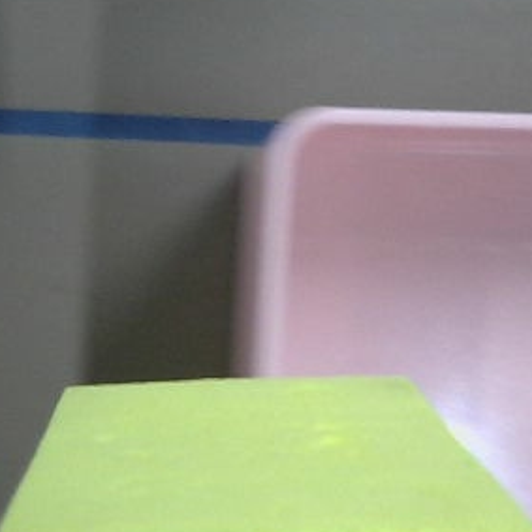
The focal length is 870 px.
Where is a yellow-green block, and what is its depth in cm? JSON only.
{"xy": [241, 489], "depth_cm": 10.3}
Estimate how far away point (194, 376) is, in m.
0.340
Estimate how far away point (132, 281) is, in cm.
33.8
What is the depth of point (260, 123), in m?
0.341
